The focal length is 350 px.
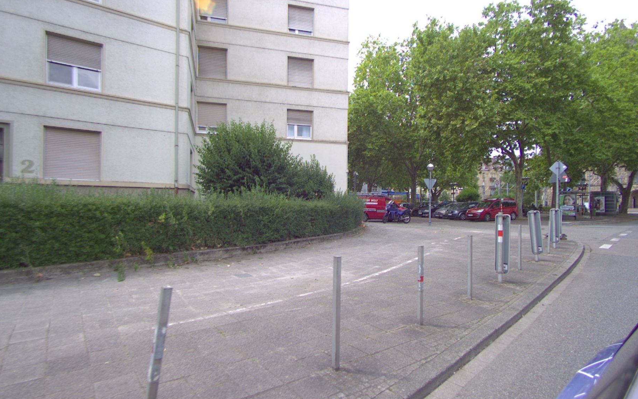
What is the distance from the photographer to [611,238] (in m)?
13.9

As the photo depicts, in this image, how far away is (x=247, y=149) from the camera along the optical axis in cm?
1079

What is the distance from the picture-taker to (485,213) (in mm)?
27940

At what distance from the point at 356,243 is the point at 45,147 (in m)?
10.6

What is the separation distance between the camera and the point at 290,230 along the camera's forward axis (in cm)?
1027

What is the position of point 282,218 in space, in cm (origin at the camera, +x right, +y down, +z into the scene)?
(-99, 49, 946)

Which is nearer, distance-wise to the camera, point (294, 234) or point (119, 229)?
point (119, 229)

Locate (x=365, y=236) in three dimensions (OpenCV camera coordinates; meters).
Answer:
(1.58, 1.24, 12.10)

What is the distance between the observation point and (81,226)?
5958 millimetres

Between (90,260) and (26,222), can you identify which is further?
(90,260)

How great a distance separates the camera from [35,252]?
5.53 metres

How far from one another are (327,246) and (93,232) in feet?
18.9

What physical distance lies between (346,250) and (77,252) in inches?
232

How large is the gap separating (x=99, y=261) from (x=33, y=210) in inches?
50.5

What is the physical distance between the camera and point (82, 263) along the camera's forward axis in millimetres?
5900

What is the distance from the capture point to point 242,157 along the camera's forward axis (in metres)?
10.9

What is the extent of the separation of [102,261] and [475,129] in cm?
2629

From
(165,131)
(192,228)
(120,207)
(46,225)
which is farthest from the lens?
(165,131)

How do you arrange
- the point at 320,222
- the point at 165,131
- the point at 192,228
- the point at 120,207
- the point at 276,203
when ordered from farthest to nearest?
the point at 165,131 → the point at 320,222 → the point at 276,203 → the point at 192,228 → the point at 120,207

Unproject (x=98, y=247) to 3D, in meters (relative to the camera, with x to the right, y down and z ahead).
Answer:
(-3.95, 0.83, 6.14)

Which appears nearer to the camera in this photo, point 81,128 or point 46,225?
point 46,225

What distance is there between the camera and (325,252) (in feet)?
29.1

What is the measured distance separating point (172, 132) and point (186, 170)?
148 cm
